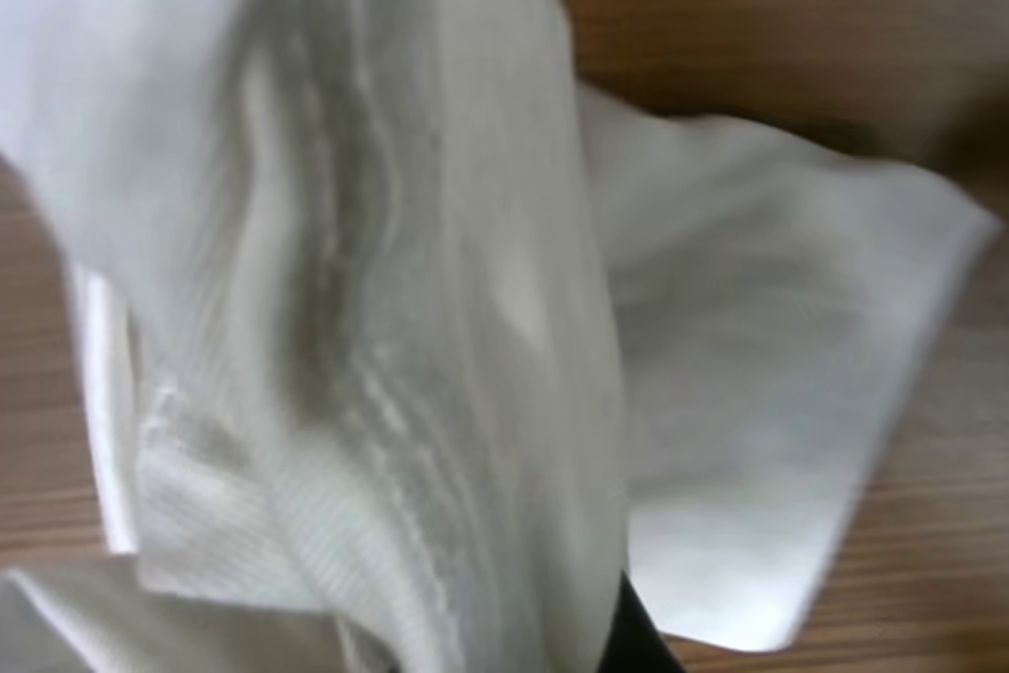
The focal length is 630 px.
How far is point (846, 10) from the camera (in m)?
0.18
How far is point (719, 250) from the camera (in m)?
0.20
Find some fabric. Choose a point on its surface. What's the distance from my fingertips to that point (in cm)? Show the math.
Where the fingertips would meet: at (540, 550), depth ≈ 9.5 cm
Fabric: at (189, 125), depth ≈ 17.6 cm
Ahead = object depth - fingertip depth = 17.6 - 9.5 = 8.1 cm
Right of the fingertips ≈ -10.1 cm
Down from the fingertips ≈ -9.2 cm
Distance = √(ahead² + right² + down²) = √(8.1² + (-10.1)² + (-9.2)²) = 15.9 cm
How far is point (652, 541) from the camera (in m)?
0.24
